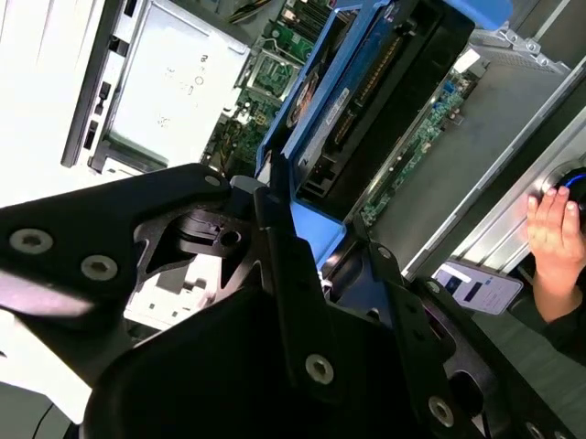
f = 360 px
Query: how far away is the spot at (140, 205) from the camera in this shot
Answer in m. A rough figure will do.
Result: Around 0.08 meters.
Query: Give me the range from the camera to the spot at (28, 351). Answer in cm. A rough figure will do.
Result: Around 6 centimeters.
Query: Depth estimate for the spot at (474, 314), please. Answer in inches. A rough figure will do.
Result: Around 25 inches.
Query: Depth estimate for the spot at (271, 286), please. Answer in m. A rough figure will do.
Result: Around 0.08 meters.
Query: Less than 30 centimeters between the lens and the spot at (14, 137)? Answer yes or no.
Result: No.
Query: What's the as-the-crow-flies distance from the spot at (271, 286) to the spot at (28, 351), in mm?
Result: Around 46 millimeters.
